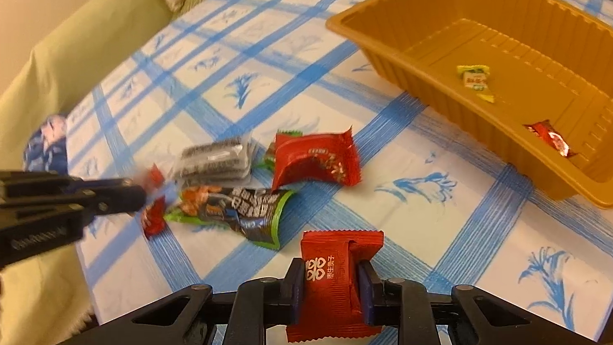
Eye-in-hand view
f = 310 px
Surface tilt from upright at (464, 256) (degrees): 90°
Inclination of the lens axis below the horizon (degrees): 51°
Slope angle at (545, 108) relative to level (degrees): 1°
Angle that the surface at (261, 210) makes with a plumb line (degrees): 71°
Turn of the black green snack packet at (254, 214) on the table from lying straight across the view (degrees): 18°
